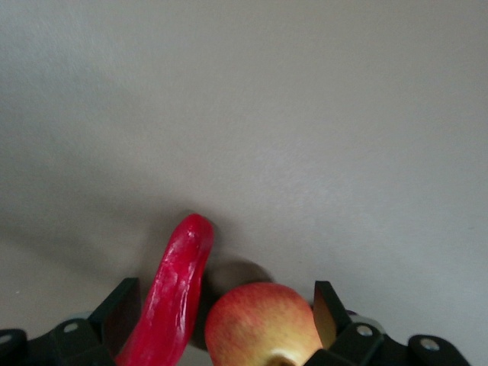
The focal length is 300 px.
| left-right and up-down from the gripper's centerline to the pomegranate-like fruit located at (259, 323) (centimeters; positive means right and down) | (+1.8, +1.8) |
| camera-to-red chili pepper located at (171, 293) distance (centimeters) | 17.8 |
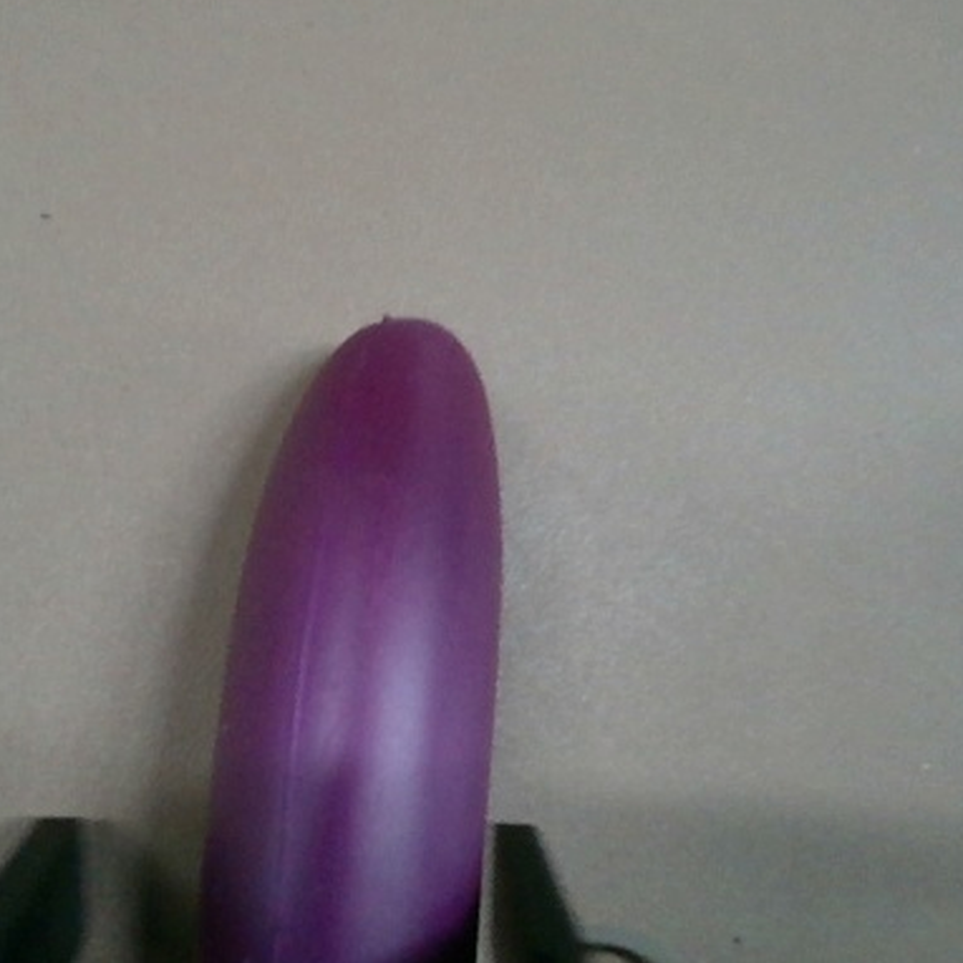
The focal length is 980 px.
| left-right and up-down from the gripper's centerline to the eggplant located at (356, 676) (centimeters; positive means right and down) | (+1.1, -4.8) |
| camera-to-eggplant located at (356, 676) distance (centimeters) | 12.4 |
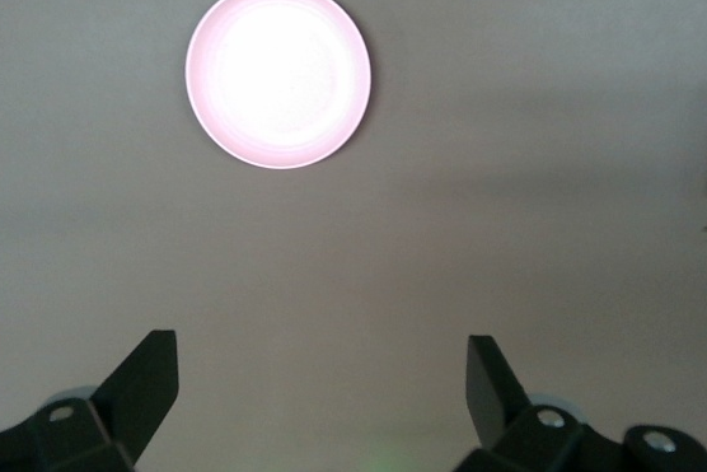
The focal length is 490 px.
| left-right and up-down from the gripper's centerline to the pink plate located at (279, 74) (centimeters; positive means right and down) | (-7.3, -14.2) |
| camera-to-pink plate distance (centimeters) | 54.6 |
